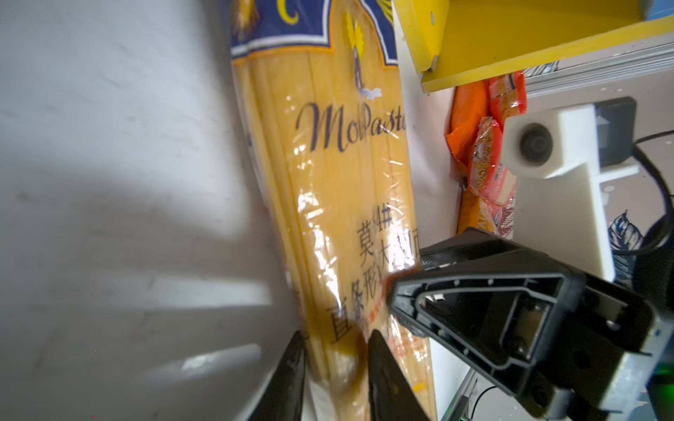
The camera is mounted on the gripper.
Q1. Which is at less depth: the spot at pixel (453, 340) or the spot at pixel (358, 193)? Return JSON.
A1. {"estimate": "spot at pixel (358, 193)"}

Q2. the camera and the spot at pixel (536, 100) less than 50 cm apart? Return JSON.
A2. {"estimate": false}

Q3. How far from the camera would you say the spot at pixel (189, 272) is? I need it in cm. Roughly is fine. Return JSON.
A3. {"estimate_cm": 7}

